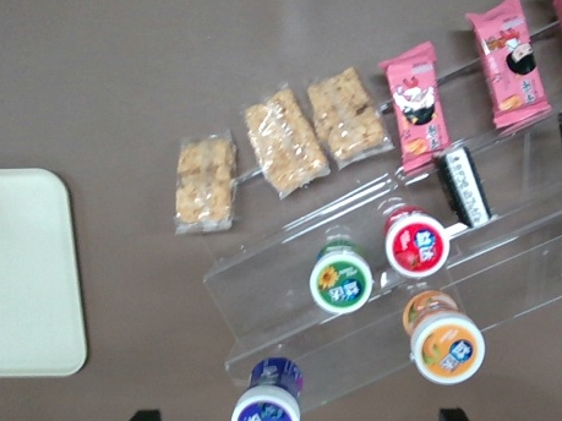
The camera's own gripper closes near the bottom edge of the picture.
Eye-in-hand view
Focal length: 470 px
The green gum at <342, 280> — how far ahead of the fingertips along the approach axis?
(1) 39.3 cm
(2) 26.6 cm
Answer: (2)
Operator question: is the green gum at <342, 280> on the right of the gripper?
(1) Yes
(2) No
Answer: (1)
